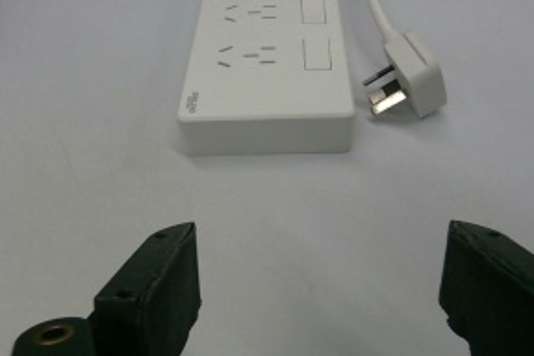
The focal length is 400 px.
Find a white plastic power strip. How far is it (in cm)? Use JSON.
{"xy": [267, 75], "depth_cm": 20.8}
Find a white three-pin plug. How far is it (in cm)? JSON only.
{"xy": [405, 75], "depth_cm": 19.7}
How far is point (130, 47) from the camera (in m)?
0.269
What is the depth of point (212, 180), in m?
0.201
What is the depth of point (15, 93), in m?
0.244
